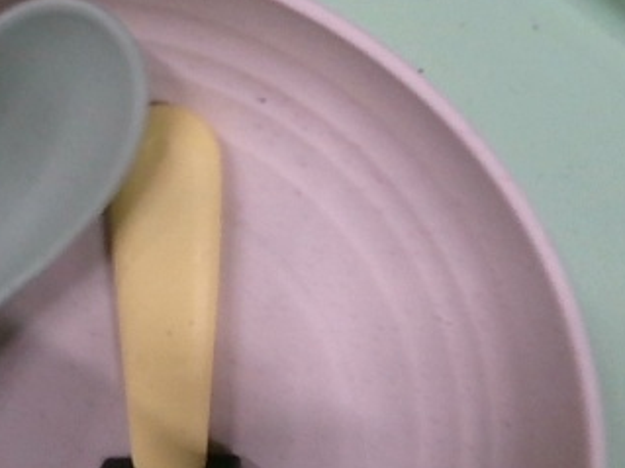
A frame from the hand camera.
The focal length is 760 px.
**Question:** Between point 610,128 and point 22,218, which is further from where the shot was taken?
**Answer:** point 610,128

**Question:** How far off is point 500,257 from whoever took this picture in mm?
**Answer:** 160

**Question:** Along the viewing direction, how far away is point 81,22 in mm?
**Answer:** 134

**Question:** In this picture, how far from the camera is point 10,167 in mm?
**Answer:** 138

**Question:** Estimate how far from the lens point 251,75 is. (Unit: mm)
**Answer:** 148

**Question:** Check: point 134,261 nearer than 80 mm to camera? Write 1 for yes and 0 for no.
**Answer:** 0

